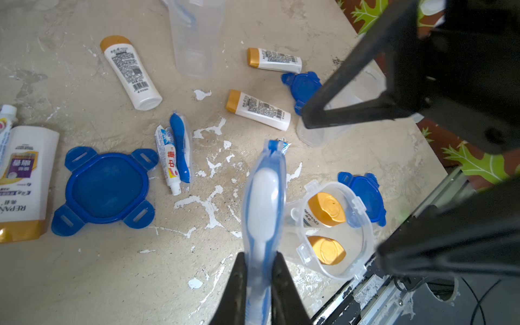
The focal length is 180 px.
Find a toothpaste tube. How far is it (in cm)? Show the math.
Position in the image: (165, 141)
Endpoints: (162, 127), (174, 195)
Span in the image = √((174 − 162)² + (195 − 127)²) = 69 px
Actual span ≈ 9.7 cm
Distance from the camera = focal length × actual span ÷ span in the image = 180 × 9.7 ÷ 69 = 25.3 cm
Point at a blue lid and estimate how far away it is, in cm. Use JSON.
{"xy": [304, 84], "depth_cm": 40.8}
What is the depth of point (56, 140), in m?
0.224
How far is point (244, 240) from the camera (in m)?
0.079
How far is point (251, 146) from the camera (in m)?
0.324
